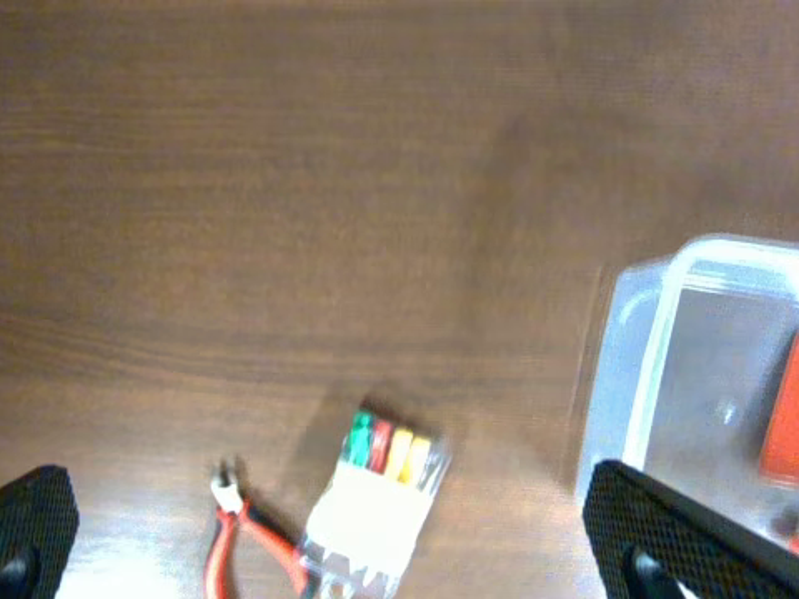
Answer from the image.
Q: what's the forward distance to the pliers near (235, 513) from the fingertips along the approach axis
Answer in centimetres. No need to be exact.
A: Close to 21 cm.
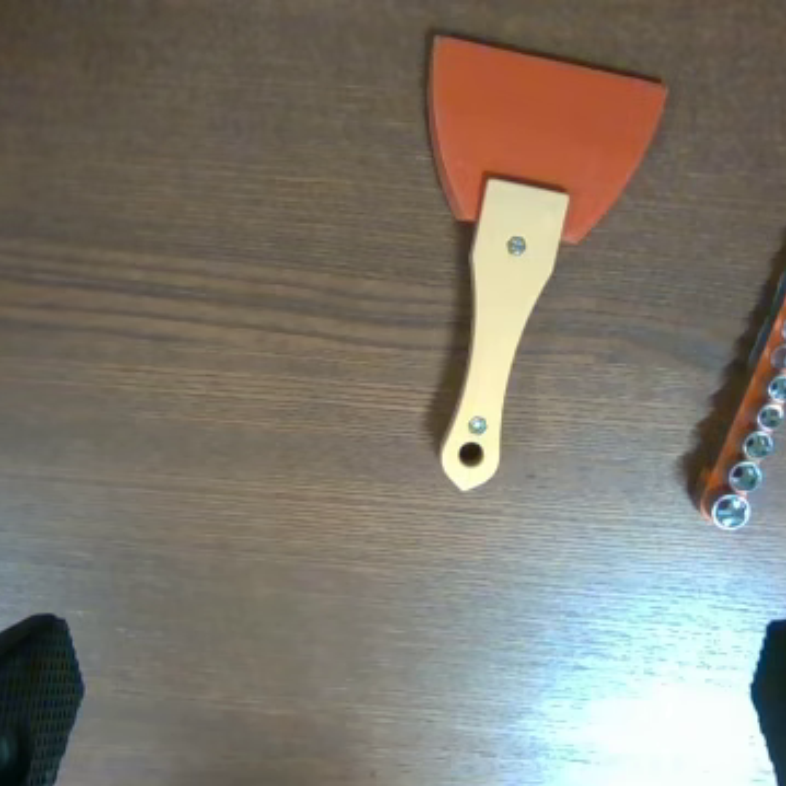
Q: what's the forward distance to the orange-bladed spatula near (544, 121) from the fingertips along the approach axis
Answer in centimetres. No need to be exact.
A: Close to 24 cm.
